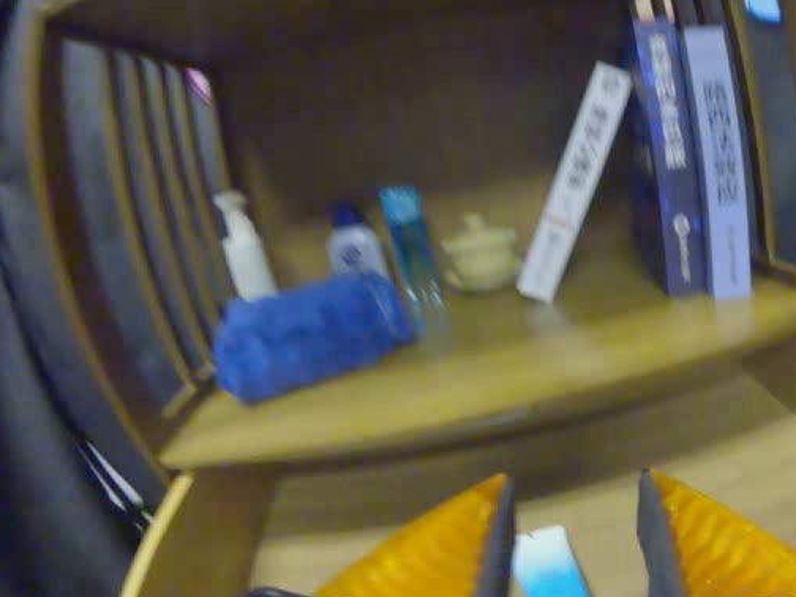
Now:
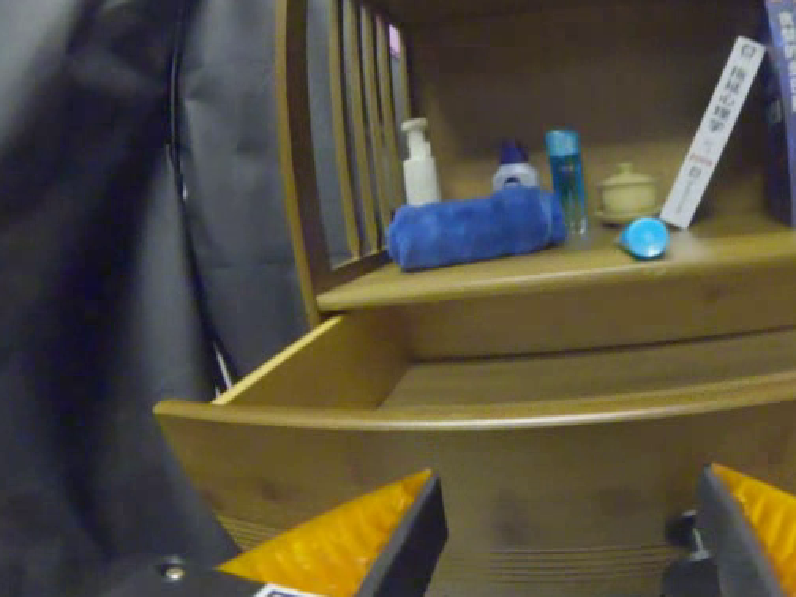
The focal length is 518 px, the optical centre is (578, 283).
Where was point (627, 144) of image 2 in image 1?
[474, 189]
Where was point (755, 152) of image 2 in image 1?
[620, 178]
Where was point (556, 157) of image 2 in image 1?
[396, 222]
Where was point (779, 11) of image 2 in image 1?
[649, 34]
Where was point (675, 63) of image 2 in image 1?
[524, 86]
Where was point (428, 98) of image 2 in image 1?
[247, 152]
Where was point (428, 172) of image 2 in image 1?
[255, 256]
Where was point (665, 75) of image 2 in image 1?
[512, 101]
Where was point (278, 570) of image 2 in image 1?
on the gripper
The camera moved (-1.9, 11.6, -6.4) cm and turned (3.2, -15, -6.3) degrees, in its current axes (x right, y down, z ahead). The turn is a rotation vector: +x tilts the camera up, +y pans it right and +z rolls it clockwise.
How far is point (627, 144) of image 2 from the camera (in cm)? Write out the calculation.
In image 1: (474, 189)
Lens distortion: too large to triangulate
Depth ≈ 68.4 cm
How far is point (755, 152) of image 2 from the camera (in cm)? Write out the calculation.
In image 1: (620, 178)
Lens distortion: too large to triangulate
Depth ≈ 66.7 cm
